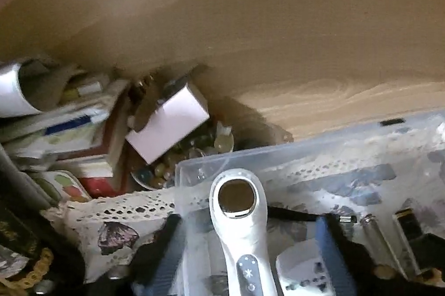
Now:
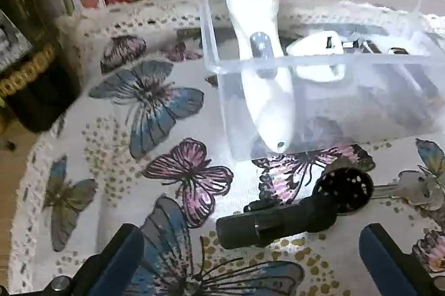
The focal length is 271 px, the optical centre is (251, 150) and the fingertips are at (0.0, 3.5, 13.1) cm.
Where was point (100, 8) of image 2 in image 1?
[84, 198]
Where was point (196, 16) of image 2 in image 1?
[184, 204]
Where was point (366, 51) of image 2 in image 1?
[365, 229]
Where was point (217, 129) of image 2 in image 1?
out of view
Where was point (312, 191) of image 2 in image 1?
out of view
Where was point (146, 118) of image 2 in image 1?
out of view
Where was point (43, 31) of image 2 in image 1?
[35, 241]
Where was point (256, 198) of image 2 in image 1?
out of view
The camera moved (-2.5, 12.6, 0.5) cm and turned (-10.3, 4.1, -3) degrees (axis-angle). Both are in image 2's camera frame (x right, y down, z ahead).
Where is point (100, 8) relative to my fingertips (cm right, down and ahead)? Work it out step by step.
Match in image 1: (84, 198)
Lens distortion: too large to triangulate
Depth by eye ~ 18.9 cm
Right of the camera ~ -13.4 cm
Down from the camera ~ -12.7 cm
Offset = (right, down, depth) - fingertips = (-13.4, -12.7, 18.9) - (0.0, 3.5, 13.1) = (-13.4, -16.2, 5.8) cm
Between the fingers? no
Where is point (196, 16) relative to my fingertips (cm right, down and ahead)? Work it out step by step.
Match in image 1: (184, 204)
Lens distortion: too large to triangulate
Depth by eye ~ 22.7 cm
Right of the camera ~ -5.1 cm
Down from the camera ~ -12.5 cm
Offset = (right, down, depth) - fingertips = (-5.1, -12.5, 22.7) - (0.0, 3.5, 13.1) = (-5.1, -16.0, 9.6) cm
Between the fingers? no
